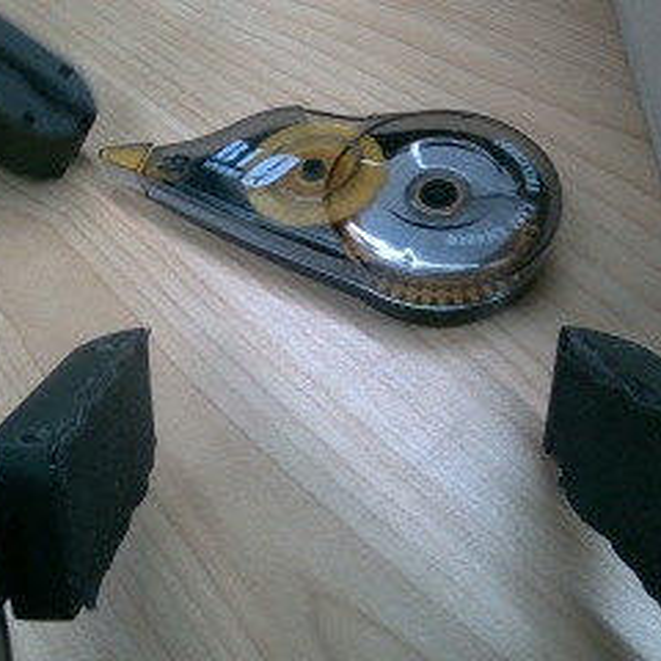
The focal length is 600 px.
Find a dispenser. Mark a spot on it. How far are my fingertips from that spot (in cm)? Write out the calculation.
Where the fingertips would meet: at (348, 365), depth ≈ 11.2 cm
Dispenser: at (367, 207), depth ≈ 12.2 cm
Ahead = object depth - fingertip depth = 12.2 - 11.2 = 1.0 cm
Right of the fingertips ≈ 0.5 cm
Down from the fingertips ≈ -3.1 cm
Distance = √(ahead² + right² + down²) = √(1.0² + 0.5² + (-3.1)²) = 3.3 cm
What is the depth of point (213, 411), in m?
0.117
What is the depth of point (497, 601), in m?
0.095
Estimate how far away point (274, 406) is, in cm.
11.7
